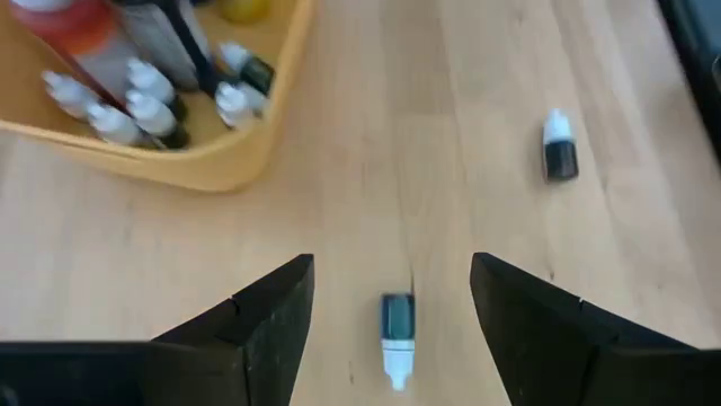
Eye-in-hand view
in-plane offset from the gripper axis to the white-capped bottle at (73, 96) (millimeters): 166 to the left, 45 up
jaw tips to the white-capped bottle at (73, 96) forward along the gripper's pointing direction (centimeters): 10.5
